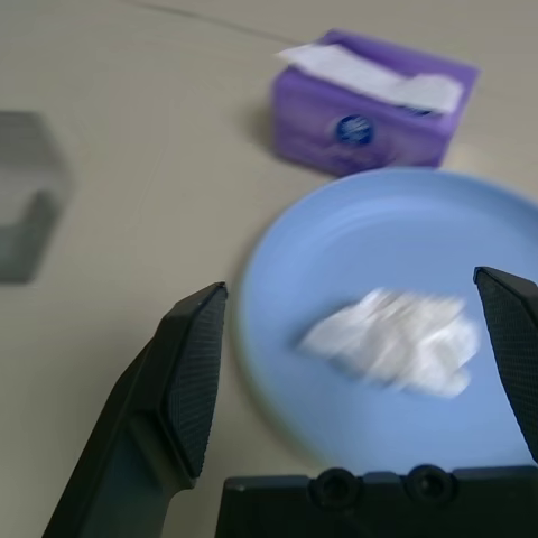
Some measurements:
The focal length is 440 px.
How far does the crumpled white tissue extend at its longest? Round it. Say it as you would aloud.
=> Three inches
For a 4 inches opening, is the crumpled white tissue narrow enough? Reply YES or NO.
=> YES
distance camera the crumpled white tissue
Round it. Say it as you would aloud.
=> Eight inches
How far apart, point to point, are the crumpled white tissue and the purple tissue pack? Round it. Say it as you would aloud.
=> Six inches
